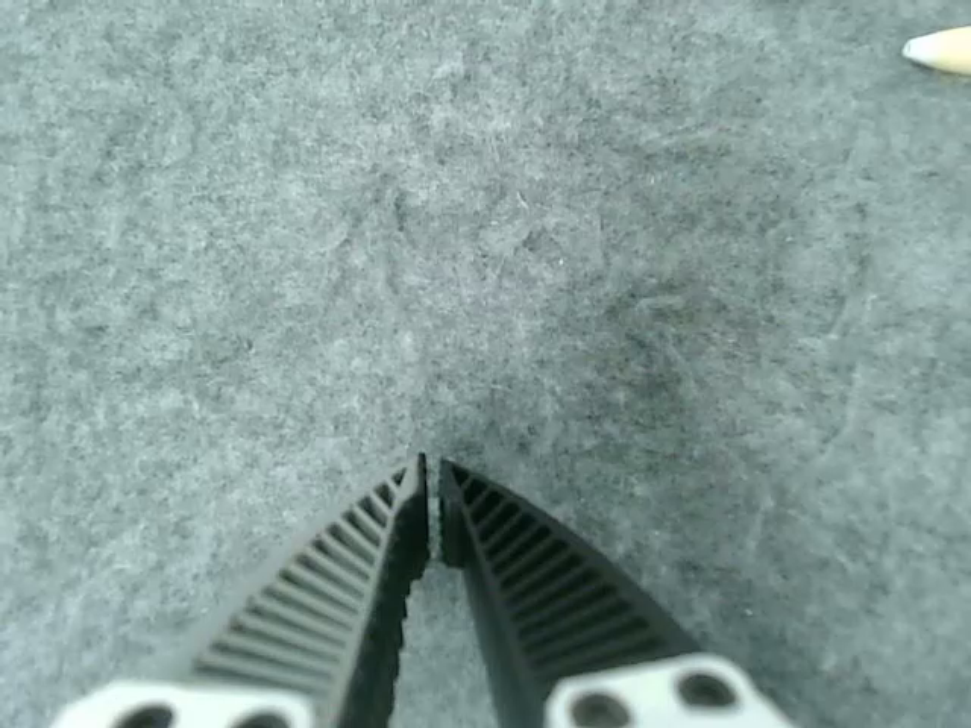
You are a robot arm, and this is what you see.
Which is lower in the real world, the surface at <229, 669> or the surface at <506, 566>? The surface at <506, 566>.
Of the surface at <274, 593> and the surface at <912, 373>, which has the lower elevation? The surface at <912, 373>.
